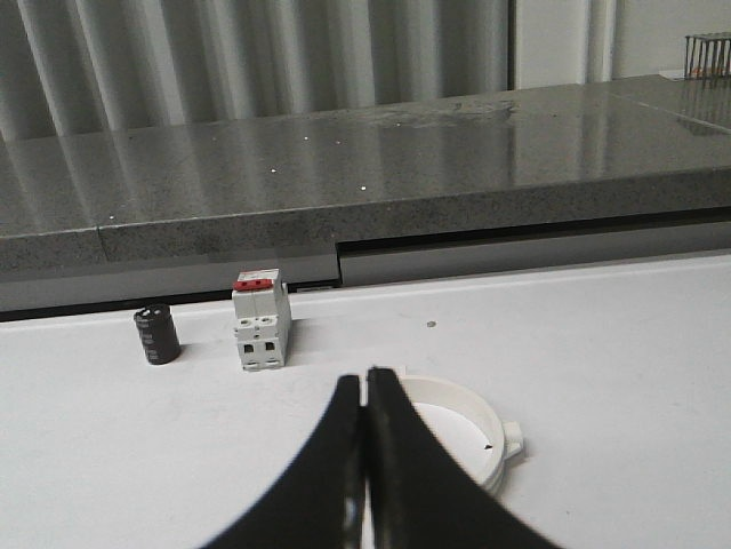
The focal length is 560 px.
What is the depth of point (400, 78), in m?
1.09
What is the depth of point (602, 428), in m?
0.38
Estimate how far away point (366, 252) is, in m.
0.59
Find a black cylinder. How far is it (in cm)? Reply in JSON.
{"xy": [153, 320], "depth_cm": 48.4}
